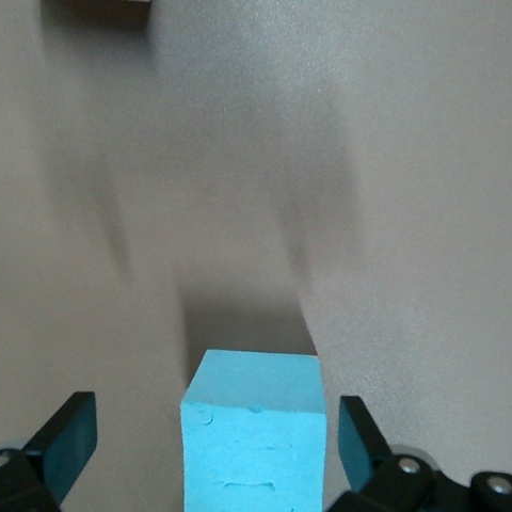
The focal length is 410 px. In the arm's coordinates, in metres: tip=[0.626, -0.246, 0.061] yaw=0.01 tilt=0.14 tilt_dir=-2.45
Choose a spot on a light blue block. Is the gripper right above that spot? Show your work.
Light blue block: at (254, 408)
Spot straight below the gripper: (223, 399)
Offset right in the picture ≈ 0.013 m
Offset up in the picture ≈ -0.001 m
Picture right, in the arm's axes = (cos(yaw), sin(yaw)) = (cos(0.01), sin(0.01)) = (1.000, 0.010)
Picture up, in the arm's axes = (-sin(yaw), cos(yaw)) = (-0.010, 1.000)
Move = offset right × picture right + offset up × picture up = 0.013 × (1.000, 0.010) + (-0.001) × (-0.010, 1.000) = (0.013, -0.001) m
New position = tip + move = (0.626, -0.246) + (0.013, -0.001) = (0.639, -0.247) m
Distance to move = √(0.013² + (-0.001)²) = 0.013 m
Lined up (within 0.02 m)? 0.013 < 0.02, so yes
